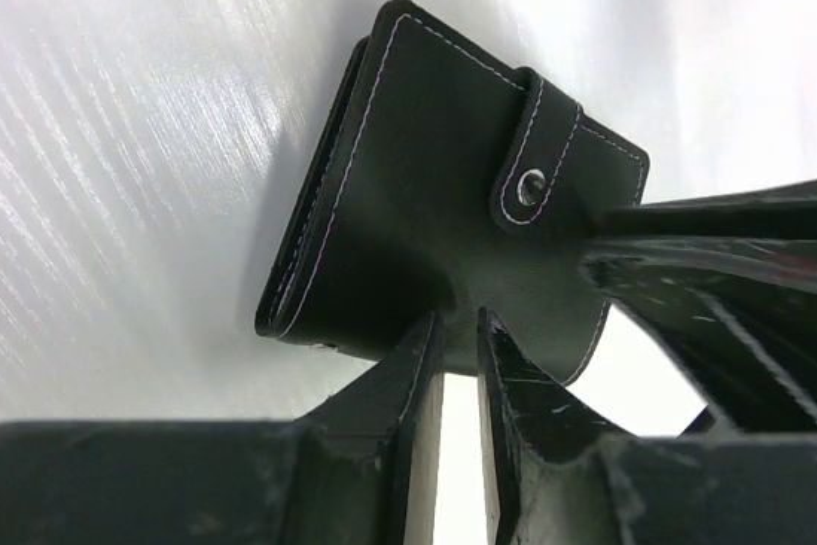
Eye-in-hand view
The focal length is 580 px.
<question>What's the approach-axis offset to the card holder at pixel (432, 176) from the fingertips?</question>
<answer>1.9 cm.</answer>
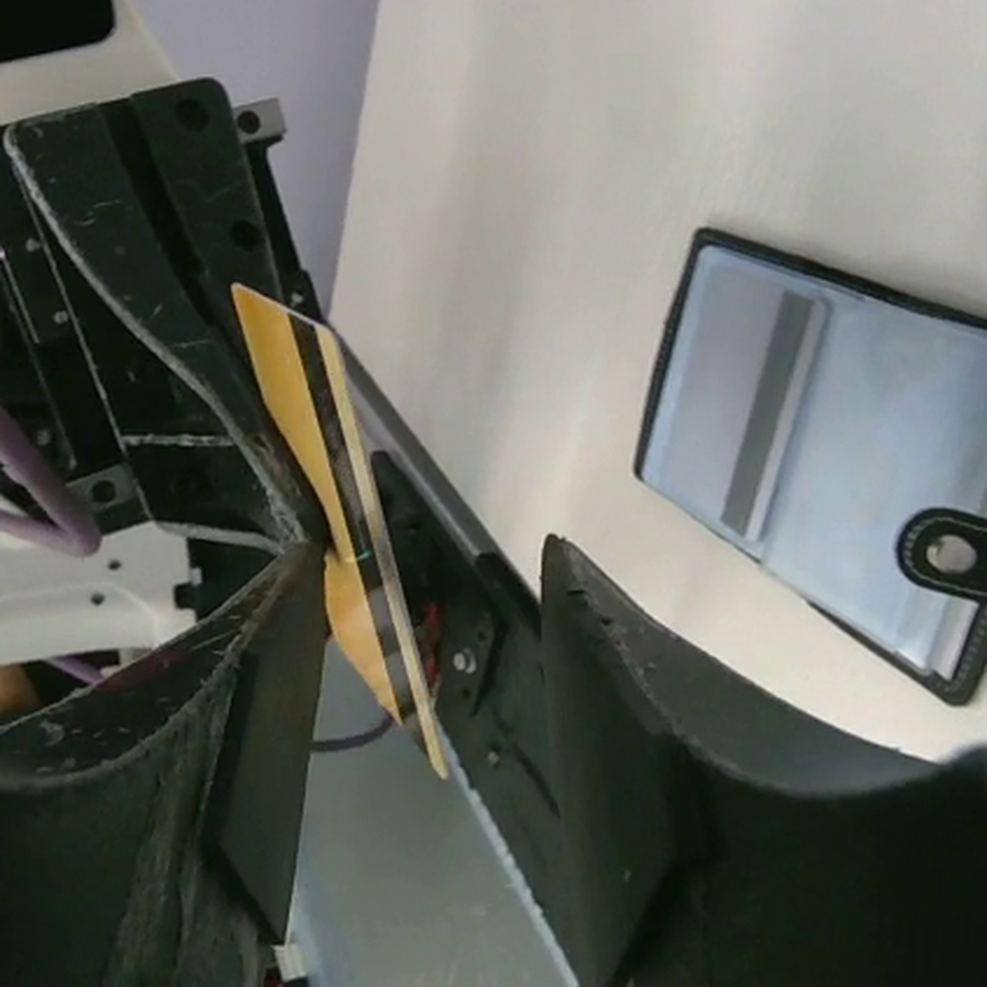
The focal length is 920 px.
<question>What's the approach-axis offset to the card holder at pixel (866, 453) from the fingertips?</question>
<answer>9.0 cm.</answer>
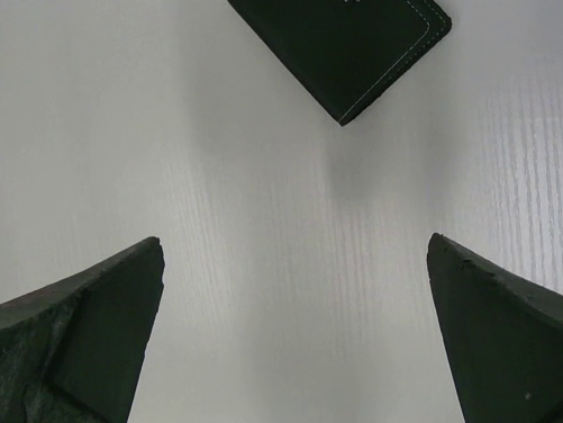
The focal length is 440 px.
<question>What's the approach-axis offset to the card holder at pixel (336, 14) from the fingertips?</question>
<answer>14.1 cm.</answer>
